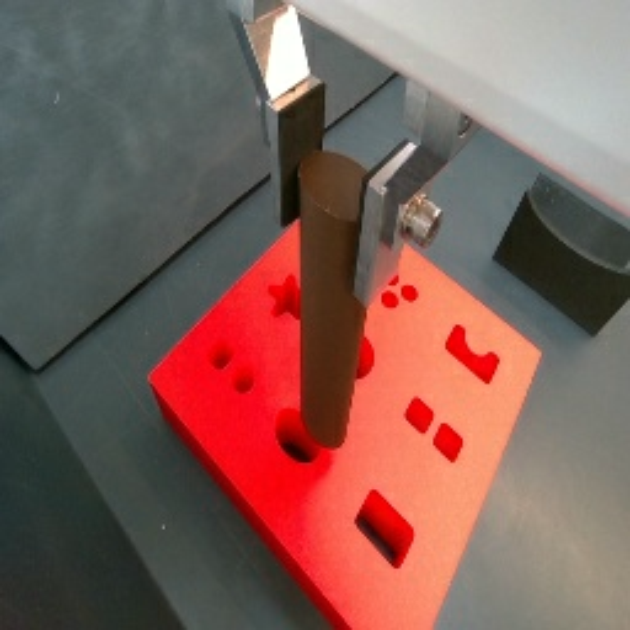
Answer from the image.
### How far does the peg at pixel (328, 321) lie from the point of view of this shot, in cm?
approx. 16.8cm

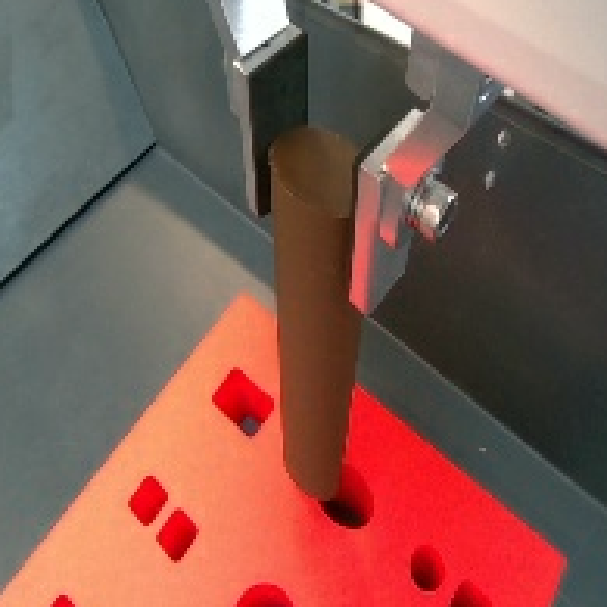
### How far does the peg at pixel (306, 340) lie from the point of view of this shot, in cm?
approx. 17.1cm

